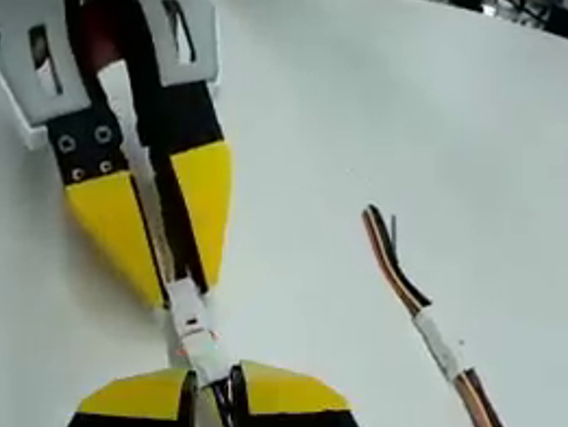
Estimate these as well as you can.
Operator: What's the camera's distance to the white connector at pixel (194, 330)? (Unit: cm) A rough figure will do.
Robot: 14 centimeters
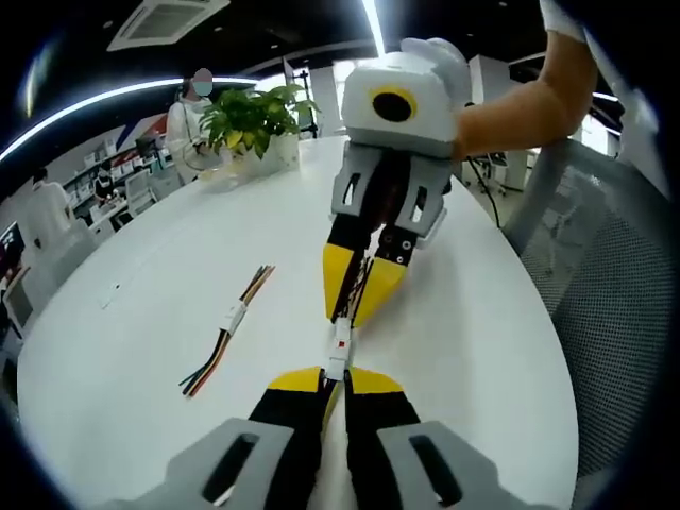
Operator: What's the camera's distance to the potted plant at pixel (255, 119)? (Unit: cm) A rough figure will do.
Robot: 52 centimeters
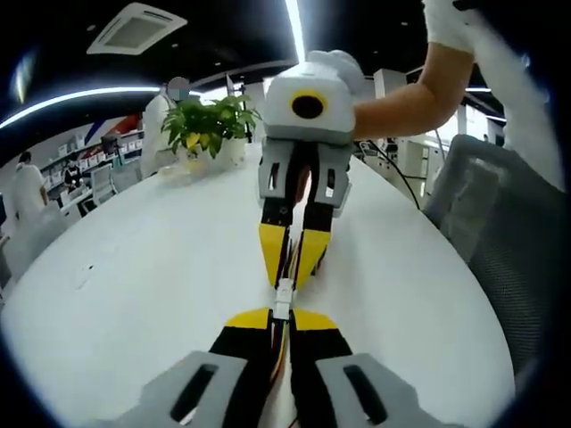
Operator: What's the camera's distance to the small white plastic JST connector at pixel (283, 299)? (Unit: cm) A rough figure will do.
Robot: 13 centimeters
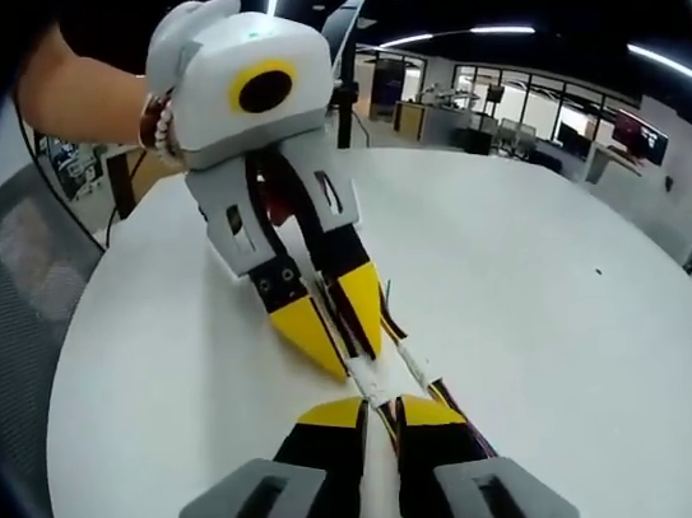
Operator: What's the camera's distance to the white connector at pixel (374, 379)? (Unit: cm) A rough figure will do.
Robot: 14 centimeters
